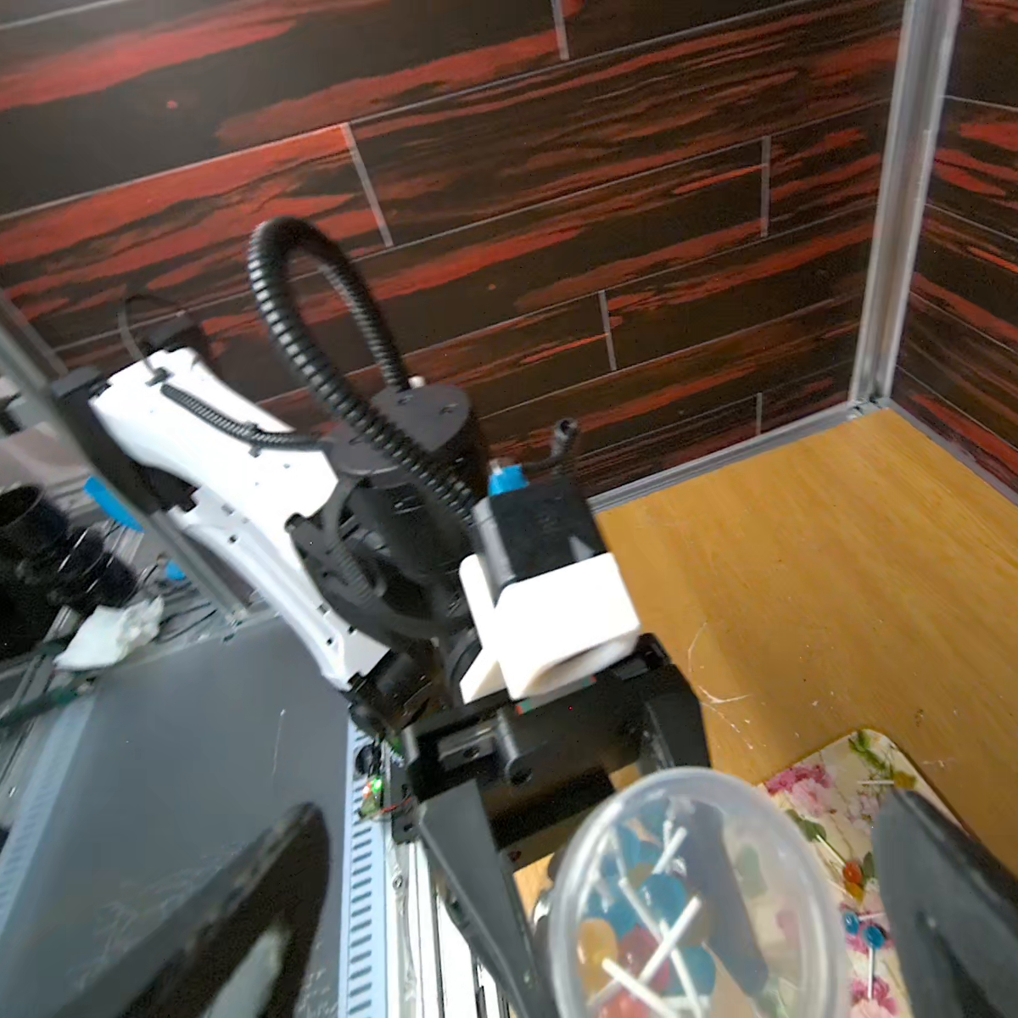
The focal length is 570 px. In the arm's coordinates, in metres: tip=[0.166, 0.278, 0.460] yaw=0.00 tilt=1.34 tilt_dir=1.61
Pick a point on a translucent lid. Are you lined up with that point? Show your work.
Translucent lid: pixel (759, 956)
Where the gripper would land, going straight down: (614, 880)
Error right in the picture ≈ 0.026 m
Error up in the picture ≈ -0.009 m
Picture right, in the arm's axes = (cos(yaw), sin(yaw)) = (cos(0.00), sin(0.00)) = (1.000, 0.000)
Picture up, in the arm's axes = (-sin(yaw), cos(yaw)) = (0.000, 1.000)
Move = error right × picture right + error up × picture up = 0.026 × (1.000, 0.000) + (-0.009) × (0.000, 1.000) = (0.026, -0.009) m
New position = tip + move = (0.166, 0.278) + (0.026, -0.009) = (0.192, 0.269) m
Length of the move = √(0.026² + (-0.009)²) = 0.028 m
Lined up (within 0.02 m)? 0.028 ≥ 0.02, so no
